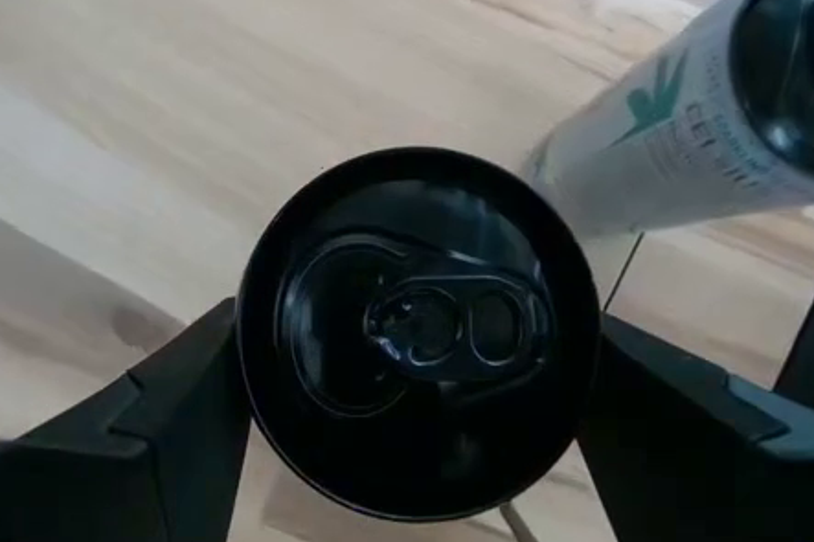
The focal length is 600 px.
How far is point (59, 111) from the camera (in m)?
0.286
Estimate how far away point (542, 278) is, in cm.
9.4
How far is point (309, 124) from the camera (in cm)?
28.7
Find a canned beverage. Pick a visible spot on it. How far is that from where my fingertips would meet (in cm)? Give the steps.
Where the fingertips would meet: at (421, 321), depth ≈ 10.9 cm
Canned beverage: at (776, 112), depth ≈ 13.3 cm
Forward = object depth − fingertip depth = 13.3 − 10.9 = 2.4 cm
Right of the fingertips ≈ 8.2 cm
Down from the fingertips ≈ -4.3 cm
Total distance = √(forward² + right² + down²) = √(2.4² + 8.2² + (-4.3)²) = 9.6 cm
